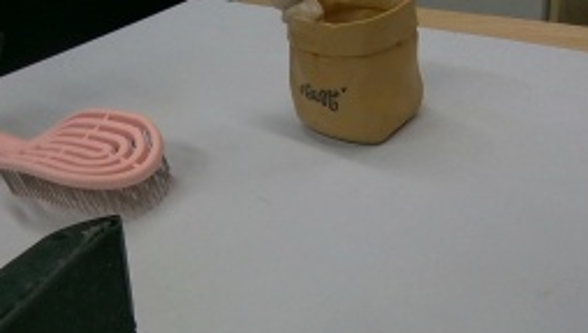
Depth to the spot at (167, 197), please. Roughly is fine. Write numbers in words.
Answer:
Thirty-one centimetres
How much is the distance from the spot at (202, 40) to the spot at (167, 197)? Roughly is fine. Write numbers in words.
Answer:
Twenty-eight centimetres
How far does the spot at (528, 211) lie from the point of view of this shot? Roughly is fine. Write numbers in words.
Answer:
Twenty-three centimetres
